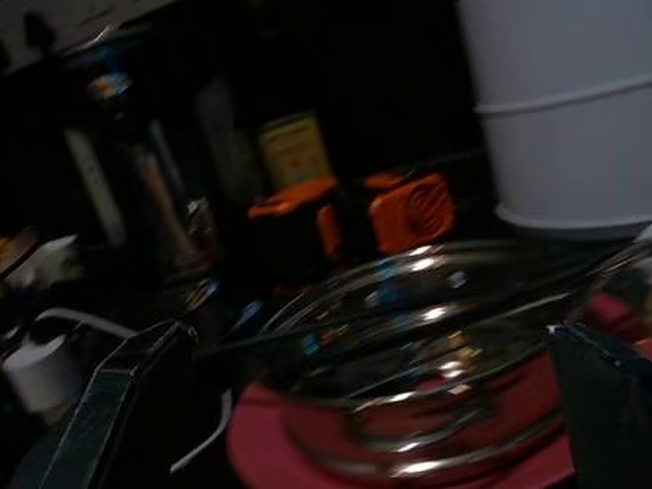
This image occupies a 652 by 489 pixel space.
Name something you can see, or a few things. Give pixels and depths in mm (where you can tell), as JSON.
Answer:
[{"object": "steel bowl", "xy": [425, 366]}, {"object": "red plate", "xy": [298, 467], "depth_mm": 274}]

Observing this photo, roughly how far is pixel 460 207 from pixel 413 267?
0.289m

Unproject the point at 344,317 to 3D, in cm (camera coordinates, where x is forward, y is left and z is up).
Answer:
(30.9, -1.0, -3.8)

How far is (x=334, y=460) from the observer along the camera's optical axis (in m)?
0.257

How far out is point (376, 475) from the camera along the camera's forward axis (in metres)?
0.242

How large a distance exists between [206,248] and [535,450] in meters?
0.402

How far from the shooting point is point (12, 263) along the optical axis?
70.7 cm

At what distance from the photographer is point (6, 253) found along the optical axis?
73.8 cm

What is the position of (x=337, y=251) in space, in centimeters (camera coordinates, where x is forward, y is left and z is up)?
(57.3, -1.2, -0.6)

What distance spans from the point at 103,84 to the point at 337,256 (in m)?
0.253

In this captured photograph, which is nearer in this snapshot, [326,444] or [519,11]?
[326,444]

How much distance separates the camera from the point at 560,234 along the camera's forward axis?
48.4cm

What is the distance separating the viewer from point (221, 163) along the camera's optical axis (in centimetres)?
58.0

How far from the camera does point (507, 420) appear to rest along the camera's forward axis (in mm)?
233

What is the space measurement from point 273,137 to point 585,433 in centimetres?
59.8

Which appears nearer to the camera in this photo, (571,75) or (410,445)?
(410,445)

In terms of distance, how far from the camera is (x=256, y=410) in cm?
33.0

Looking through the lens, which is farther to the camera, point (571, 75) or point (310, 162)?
point (310, 162)
